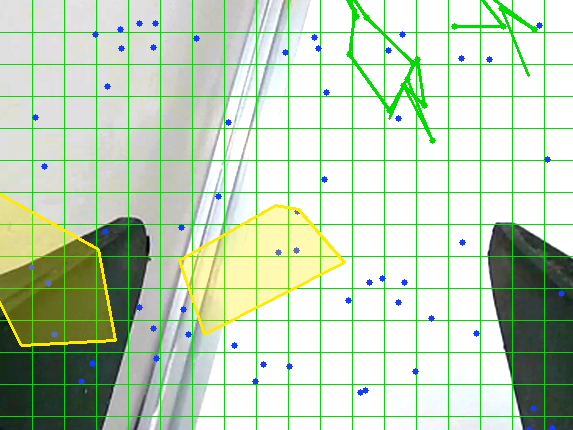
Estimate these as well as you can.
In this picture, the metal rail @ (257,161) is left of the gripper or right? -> Left
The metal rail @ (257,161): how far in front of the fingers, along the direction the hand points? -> 0.212 metres
